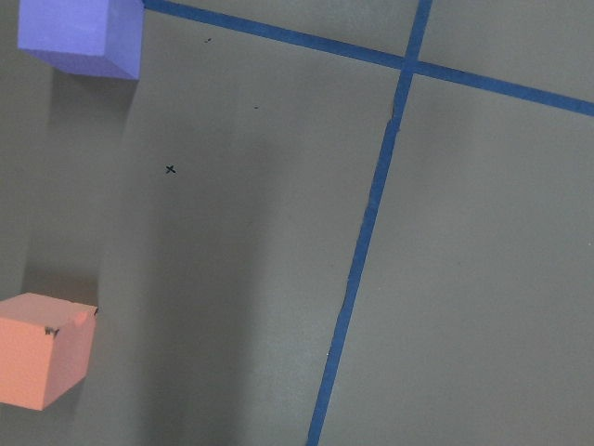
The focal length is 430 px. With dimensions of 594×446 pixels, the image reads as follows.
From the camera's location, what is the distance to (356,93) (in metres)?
0.34

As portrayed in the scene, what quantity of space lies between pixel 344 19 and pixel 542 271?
0.26 m

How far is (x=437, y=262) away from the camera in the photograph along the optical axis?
346 millimetres

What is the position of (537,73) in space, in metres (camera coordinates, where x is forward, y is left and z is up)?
(0.336, -0.188, 0.116)

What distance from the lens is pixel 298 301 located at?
349mm

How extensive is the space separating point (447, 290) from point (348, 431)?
0.14 metres

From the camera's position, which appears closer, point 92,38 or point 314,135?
point 92,38

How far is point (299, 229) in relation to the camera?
0.34 metres

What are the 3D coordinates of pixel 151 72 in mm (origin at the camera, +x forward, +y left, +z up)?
(339, 116, 118)

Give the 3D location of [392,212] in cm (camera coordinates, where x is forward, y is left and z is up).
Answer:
(34.4, -7.5, 0.7)

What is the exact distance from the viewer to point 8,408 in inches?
14.07

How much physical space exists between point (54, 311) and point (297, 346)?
0.19 metres

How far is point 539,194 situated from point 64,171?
1.249ft

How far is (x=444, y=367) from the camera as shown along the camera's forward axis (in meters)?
0.35

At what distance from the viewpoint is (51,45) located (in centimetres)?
28.0

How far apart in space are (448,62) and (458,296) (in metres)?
0.19

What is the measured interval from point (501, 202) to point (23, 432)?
43.8cm

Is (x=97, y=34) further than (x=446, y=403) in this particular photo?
No

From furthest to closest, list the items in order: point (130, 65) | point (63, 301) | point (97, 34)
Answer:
point (63, 301) > point (130, 65) > point (97, 34)

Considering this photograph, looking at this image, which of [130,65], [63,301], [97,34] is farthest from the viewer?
[63,301]

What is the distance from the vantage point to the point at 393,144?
0.34 meters

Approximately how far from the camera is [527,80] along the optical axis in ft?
1.10
